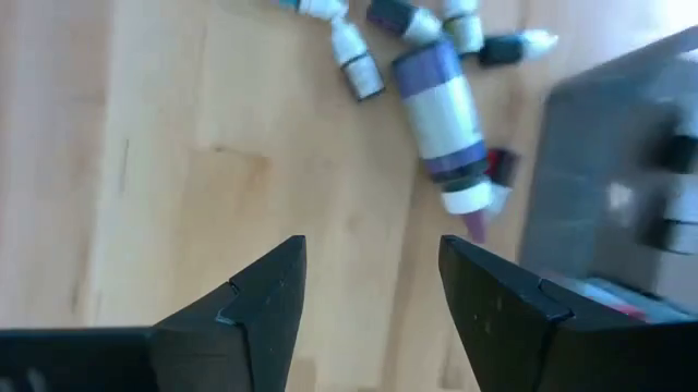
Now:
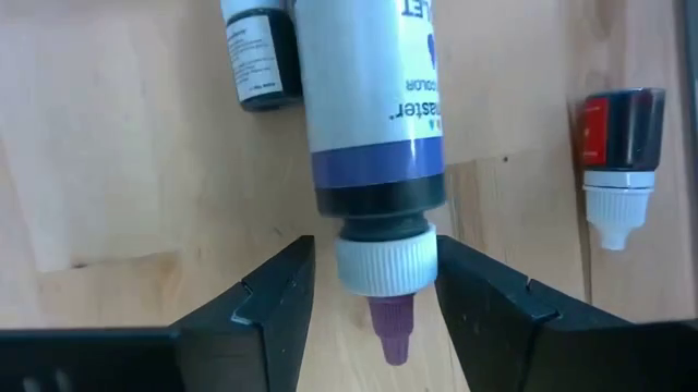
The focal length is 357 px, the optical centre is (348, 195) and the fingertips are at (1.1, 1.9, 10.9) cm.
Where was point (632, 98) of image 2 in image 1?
[505, 155]
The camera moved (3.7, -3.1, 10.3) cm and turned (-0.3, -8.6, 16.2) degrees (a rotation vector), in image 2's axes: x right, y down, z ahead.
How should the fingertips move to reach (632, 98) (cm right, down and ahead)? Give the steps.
Same point in image 1: (505, 155)
Lens distortion: small
With the camera's turn undone = (505, 155) rotated by (0.3, 8.6, -16.2) degrees = (554, 96)
Disparity in x = 554 − 632 = -78 px
Pixels from centre = 554 − 348 = 206 px
Depth = (focal length × move right − pixels from centre × move ahead) / disparity = (357 × 3.7 − 206 × 10.3) / (-78) = (1320.9 − 2121.8) / (-78) = -800.9 / (-78) = 10.3 cm
Right of the camera = (x − centre x) × depth / focal length = (632 − 348) × 10.3 / 357 = 8.2 cm
Down from the camera = (y − centre y) × depth / focal length = (98 − 195) × 10.3 / 357 = -2.8 cm
Offset = (right, down, depth) − fingertips = (8.2, -2.8, 10.3) − (1.1, 1.9, 10.9) = (7.1, -4.7, -0.6) cm
Would the fingertips close on that exact spot? no
